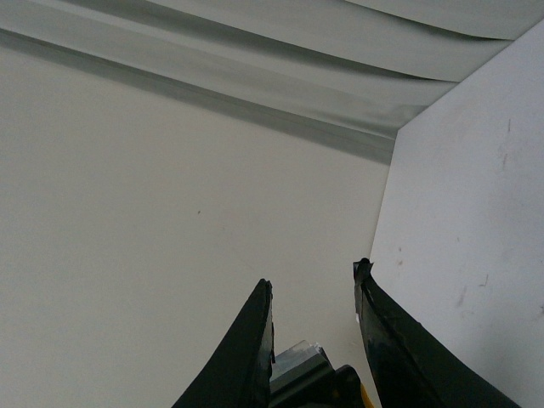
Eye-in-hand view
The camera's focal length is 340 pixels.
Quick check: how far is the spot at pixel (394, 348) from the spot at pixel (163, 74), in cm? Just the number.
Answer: 81.1
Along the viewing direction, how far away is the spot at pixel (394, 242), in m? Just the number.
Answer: 0.688
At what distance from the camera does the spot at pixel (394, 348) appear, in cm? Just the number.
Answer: 7.4
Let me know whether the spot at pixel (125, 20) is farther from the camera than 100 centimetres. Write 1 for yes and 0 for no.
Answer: 0
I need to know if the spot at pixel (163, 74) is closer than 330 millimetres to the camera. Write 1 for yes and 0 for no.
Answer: 0
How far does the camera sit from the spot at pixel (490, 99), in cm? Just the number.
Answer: 49.7
